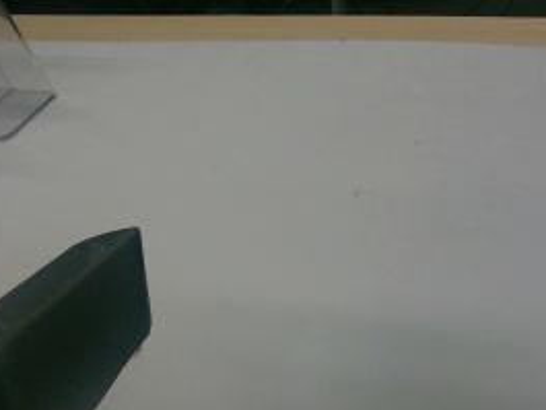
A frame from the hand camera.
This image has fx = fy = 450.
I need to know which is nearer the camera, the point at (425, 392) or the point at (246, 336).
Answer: The point at (425, 392)
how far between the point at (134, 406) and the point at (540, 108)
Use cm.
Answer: 27.2 centimeters
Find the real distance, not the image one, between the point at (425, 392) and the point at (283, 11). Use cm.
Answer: 175.9 centimeters
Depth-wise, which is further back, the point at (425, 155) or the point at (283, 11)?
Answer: The point at (283, 11)
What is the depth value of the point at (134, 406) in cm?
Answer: 18.0 centimeters
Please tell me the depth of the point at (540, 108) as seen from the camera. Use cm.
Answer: 26.1 centimeters
